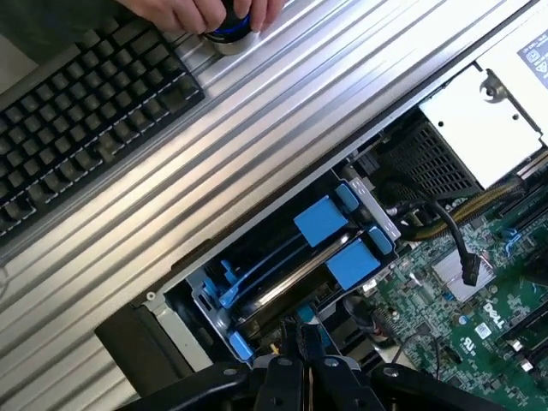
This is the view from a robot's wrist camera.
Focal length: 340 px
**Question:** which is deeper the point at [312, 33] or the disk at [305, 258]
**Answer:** The point at [312, 33] sits farther back.

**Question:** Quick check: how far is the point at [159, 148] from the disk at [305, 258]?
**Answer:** 236 millimetres or so.

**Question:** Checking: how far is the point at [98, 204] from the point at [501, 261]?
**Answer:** The distance is about 427 millimetres.

